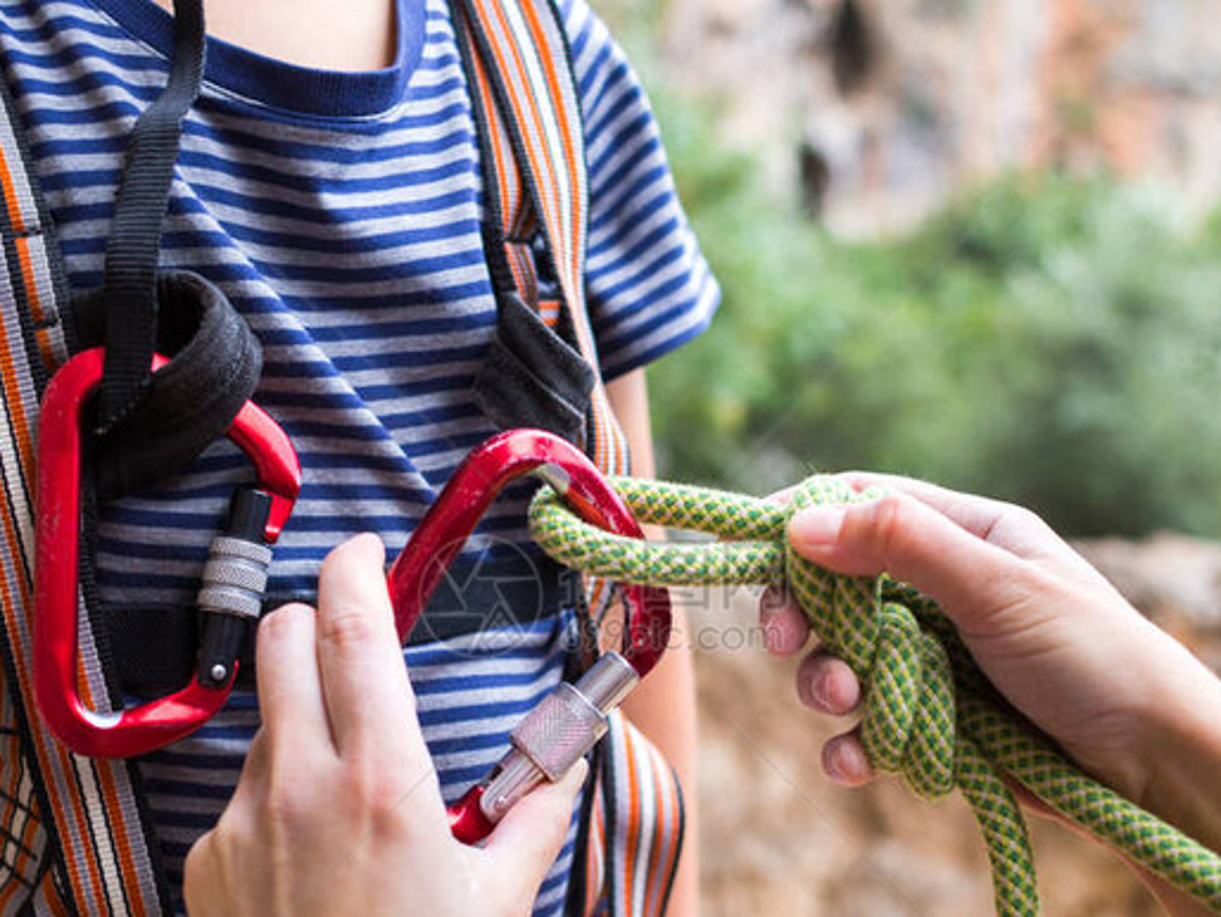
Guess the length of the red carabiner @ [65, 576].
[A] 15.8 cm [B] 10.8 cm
B
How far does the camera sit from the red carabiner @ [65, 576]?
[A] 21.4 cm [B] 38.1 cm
B
